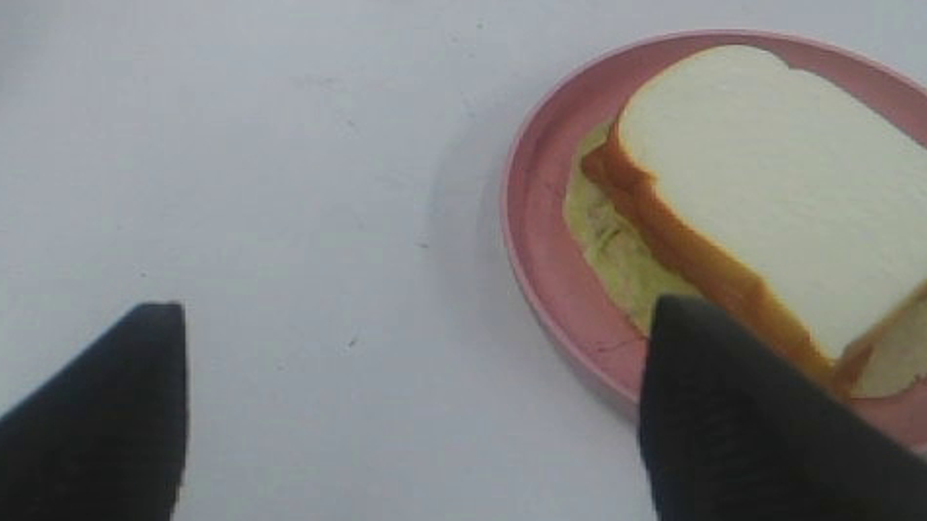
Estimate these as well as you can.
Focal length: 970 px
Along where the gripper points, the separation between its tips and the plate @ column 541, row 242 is 11 in.
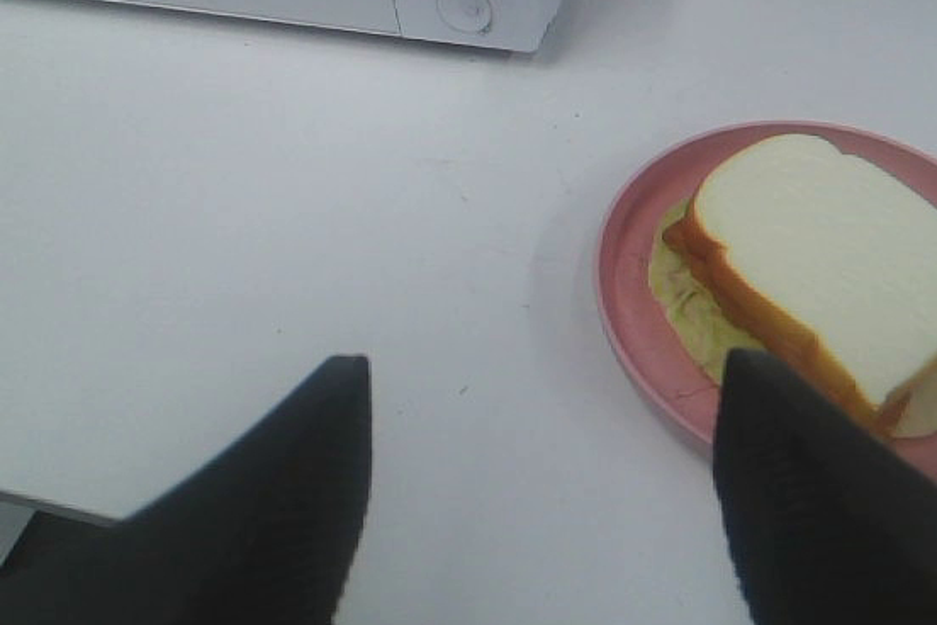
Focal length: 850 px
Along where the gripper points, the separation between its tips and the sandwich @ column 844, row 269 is 9 in.
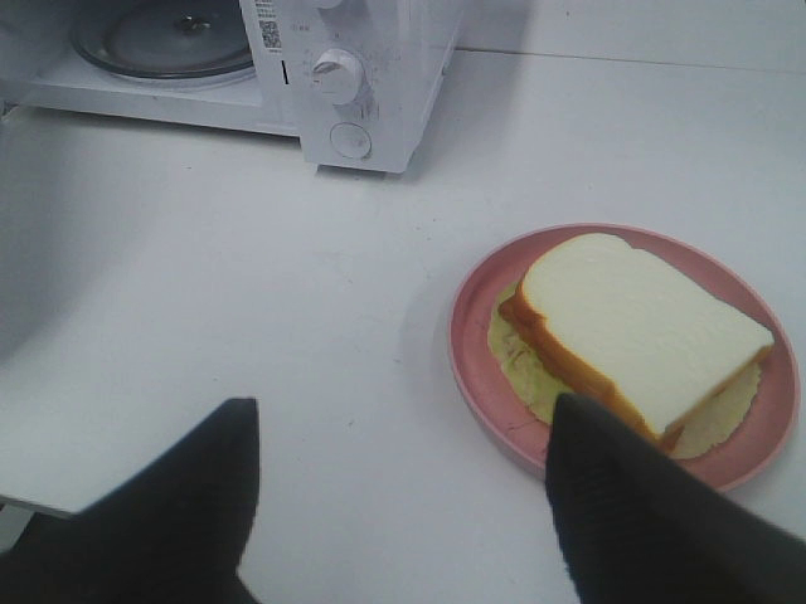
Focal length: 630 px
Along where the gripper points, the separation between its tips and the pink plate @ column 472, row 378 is 10 in.
